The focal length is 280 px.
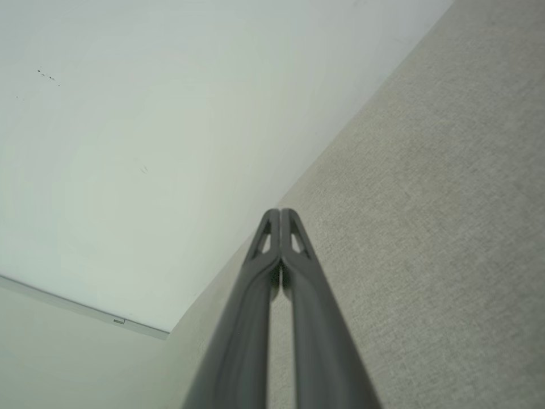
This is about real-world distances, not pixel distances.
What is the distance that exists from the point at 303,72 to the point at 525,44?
400 mm

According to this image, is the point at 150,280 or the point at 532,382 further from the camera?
the point at 150,280

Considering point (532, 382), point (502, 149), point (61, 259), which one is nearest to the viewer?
point (532, 382)

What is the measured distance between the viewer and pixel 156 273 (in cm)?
87.4

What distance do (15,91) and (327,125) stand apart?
68.0cm

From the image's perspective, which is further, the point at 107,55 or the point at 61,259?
the point at 61,259

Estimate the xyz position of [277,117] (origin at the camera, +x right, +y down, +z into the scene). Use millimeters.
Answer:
(10, -187, 596)

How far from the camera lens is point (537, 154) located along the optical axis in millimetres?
154

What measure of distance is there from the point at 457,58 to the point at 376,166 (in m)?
0.127

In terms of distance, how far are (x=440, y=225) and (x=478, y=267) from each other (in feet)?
0.127

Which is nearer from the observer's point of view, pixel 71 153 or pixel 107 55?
pixel 107 55

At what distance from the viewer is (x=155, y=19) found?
50.5 centimetres

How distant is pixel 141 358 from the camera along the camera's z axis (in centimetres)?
100.5

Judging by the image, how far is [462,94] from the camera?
0.226 metres

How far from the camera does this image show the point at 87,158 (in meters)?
0.663

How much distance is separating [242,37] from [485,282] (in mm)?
543

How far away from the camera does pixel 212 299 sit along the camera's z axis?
532mm

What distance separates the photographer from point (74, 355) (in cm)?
89.0

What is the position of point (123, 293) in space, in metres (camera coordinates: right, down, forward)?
(-0.500, 0.299, 0.933)

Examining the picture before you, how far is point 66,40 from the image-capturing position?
52.9cm

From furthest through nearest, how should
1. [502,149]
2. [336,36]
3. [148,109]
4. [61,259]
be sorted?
[61,259] → [148,109] → [336,36] → [502,149]

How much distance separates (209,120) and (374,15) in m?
0.377

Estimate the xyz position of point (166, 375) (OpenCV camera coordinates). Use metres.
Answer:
(-0.206, 0.330, 0.536)
